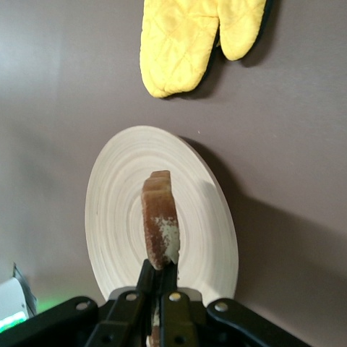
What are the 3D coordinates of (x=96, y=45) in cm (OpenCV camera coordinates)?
(-13.9, -23.1, 50.6)

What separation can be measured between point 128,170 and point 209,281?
19.9 centimetres

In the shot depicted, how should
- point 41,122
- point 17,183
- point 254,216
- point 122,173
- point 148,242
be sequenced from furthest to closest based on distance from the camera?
point 17,183 > point 41,122 > point 122,173 > point 254,216 > point 148,242

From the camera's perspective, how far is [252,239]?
310mm

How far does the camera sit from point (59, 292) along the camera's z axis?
658 millimetres

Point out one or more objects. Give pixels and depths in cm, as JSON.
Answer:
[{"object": "plate", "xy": [120, 217], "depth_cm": 44.5}]

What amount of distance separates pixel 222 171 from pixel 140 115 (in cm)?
16.9

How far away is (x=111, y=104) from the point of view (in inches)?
18.91

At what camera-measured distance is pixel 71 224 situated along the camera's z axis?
60.3 centimetres

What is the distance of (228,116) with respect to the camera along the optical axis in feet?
1.065

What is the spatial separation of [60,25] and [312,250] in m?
0.630

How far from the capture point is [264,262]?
30.1 centimetres

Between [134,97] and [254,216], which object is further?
[134,97]

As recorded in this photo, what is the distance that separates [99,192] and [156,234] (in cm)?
33.3

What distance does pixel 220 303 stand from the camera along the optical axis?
0.359 feet

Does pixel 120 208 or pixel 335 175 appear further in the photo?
pixel 120 208

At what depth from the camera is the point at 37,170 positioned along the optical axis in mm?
710

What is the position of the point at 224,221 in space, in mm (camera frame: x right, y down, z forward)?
(50, 47, 271)
